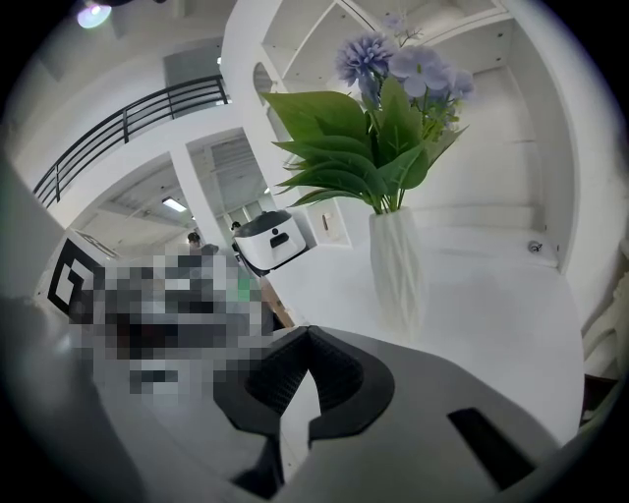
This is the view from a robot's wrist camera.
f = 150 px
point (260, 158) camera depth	58.4 in
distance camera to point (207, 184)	104.9 in
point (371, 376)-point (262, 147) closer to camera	point (371, 376)
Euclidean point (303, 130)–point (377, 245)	5.3 in
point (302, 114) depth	3.2 in
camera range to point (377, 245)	6.3 in
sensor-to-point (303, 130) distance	3.7 in
